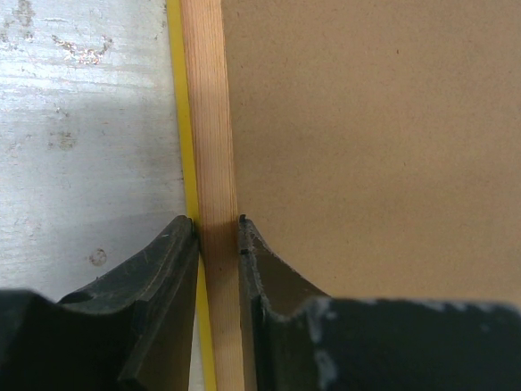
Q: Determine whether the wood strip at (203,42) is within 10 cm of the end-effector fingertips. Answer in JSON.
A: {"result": true}
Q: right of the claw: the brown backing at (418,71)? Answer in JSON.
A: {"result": true}
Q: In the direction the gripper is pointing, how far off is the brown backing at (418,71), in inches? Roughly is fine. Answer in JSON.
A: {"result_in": 3}
